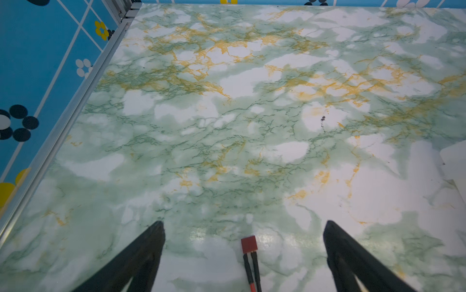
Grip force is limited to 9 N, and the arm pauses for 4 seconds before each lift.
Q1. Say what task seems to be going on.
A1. The gripper seems to be lining up to pick up a thin dark stick with a reddish end from the marbled surface.

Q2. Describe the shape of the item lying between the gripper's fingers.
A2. Long, thin and straight

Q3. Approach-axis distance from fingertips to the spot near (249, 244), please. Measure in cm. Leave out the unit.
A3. 3.2

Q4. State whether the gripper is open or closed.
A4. The gripper is open, with a wide gap between its two fingers.

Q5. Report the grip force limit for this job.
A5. The grip force limit is 9 N.

